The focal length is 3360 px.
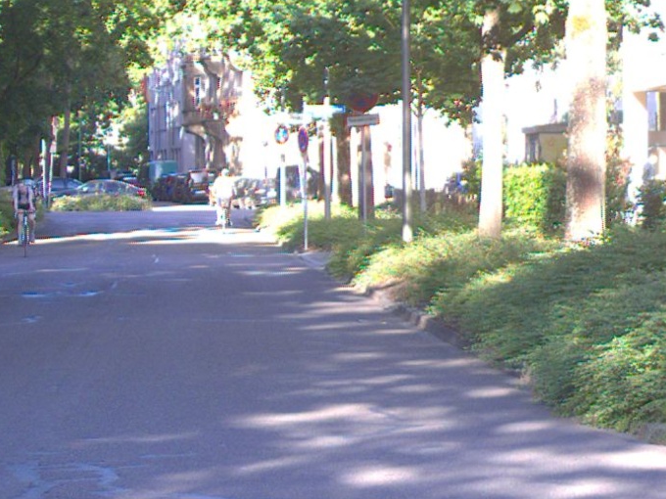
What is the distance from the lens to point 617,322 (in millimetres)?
22574

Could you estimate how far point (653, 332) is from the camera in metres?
20.9

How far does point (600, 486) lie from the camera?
1520cm

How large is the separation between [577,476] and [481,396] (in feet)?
20.3

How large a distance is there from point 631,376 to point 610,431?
2.20 m

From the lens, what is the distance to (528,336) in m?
27.3

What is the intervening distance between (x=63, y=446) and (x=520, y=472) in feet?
9.77

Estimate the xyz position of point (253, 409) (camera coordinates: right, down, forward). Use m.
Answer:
(-0.48, 0.96, 20.31)

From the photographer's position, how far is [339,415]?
20087 mm

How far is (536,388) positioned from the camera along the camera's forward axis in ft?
73.7

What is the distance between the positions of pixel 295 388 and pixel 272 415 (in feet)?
7.05

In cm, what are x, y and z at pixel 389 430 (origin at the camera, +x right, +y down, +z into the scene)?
(31, 101, 1870)

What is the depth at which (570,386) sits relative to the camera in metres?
22.6

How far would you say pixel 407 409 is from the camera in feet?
67.2

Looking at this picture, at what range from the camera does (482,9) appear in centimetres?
5034

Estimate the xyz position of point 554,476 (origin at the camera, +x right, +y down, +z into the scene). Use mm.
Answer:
(1044, 1060, 15788)

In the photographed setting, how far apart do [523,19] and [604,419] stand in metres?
26.9
